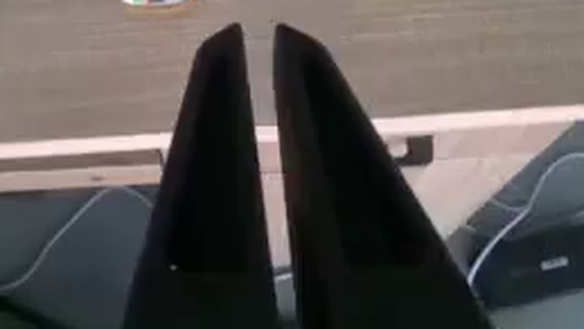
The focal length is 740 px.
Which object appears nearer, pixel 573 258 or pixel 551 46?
pixel 551 46

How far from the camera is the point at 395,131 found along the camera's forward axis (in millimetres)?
531

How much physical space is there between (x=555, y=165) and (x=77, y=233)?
859mm

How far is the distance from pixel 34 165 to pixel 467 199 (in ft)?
1.52

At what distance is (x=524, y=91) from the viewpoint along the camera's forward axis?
52.8 cm

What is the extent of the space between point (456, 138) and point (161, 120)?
242mm

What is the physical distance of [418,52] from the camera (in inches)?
20.98

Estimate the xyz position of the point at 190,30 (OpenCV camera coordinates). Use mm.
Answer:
(-74, -99, 527)

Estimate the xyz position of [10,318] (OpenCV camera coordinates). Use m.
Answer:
(-0.435, 0.239, 1.112)

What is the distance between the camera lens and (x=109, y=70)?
1.677 ft

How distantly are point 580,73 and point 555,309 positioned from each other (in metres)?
0.85

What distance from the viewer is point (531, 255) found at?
1.29 metres

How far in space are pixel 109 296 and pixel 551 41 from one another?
2.643 ft

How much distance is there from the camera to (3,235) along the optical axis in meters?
1.15

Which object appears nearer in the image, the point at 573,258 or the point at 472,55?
the point at 472,55

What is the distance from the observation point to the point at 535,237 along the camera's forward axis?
1.30 m

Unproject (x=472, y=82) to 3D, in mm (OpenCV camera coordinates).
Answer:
(124, -59, 528)

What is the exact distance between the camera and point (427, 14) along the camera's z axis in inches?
21.42

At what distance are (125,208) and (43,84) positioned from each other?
2.250 ft

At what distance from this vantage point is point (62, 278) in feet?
3.72
